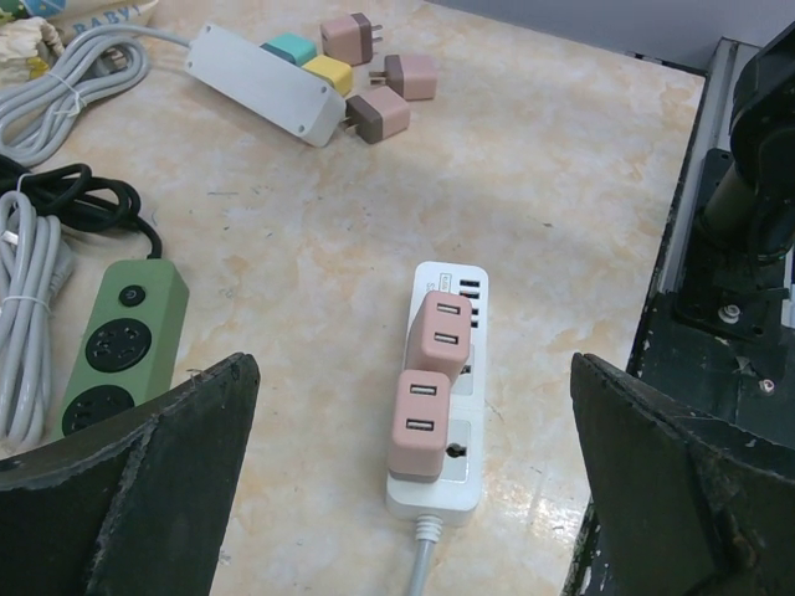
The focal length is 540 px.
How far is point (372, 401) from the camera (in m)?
0.331
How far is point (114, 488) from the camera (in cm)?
7.9
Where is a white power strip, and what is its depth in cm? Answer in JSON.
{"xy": [292, 98], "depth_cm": 44.4}
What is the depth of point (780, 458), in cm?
7.8
